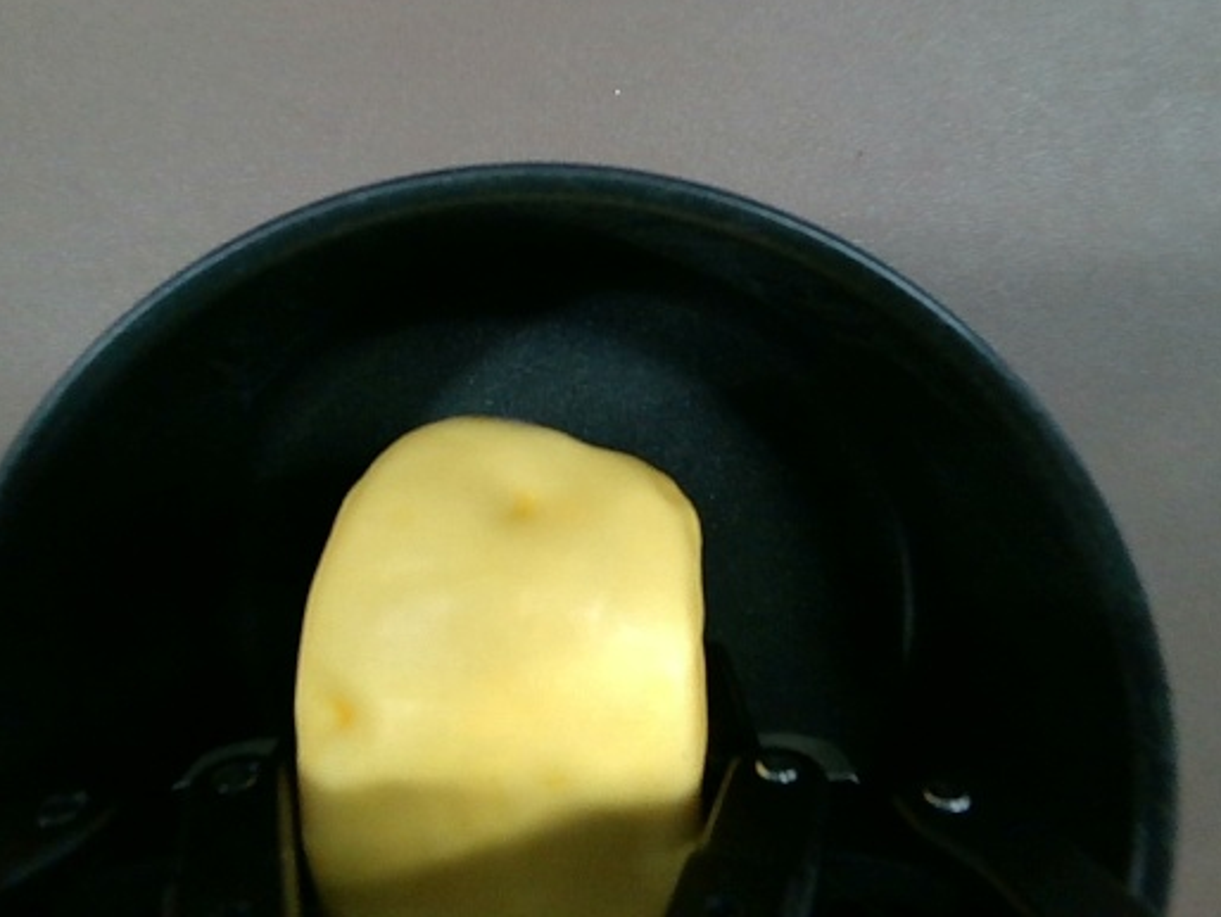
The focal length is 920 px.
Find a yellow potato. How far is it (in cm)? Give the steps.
Pixel: (502, 692)
Edges: (298, 667), (701, 667)
Apparent span = 701 − 298 = 403 px
Actual span ≈ 4.9 cm
Depth = focal length × actual span / apparent span = 920 × 4.9 / 403 = 11.2 cm
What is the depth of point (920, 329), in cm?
12.1
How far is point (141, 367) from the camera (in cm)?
12.6
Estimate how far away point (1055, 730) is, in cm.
13.9
